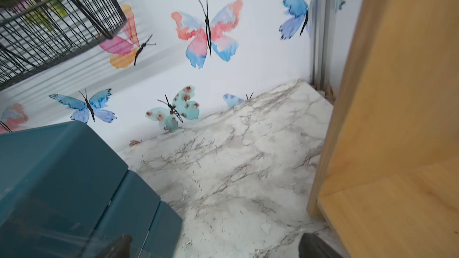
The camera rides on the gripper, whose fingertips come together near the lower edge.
Which way, and how far, should the hand shift sideways to be centered on the chest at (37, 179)? Best guess: 13.2 cm to the left.
What's the vertical misalignment between the gripper heading and the chest, seen in the wrist cam? Approximately 0.6 cm up.
Say the depth of the chest. About 13.4 cm.
